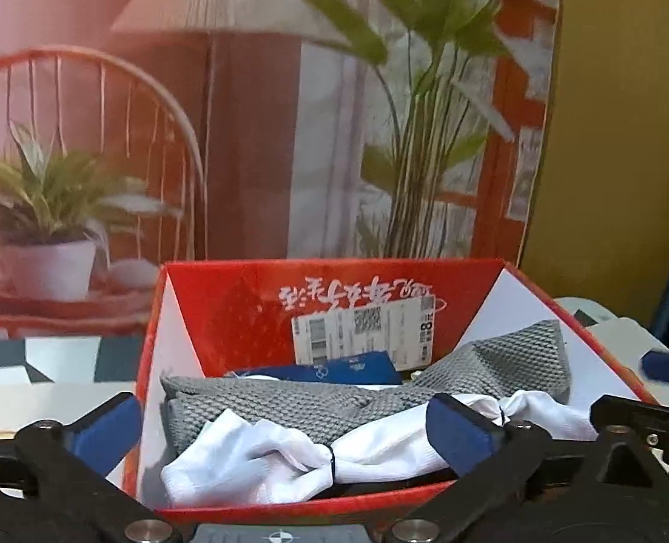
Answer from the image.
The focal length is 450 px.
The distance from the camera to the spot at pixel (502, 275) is 40.7 centimetres.
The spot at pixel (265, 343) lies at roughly 38.0 centimetres from the camera.
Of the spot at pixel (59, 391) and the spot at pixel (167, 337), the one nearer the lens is the spot at pixel (167, 337).
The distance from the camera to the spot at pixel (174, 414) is 22.0 centimetres.
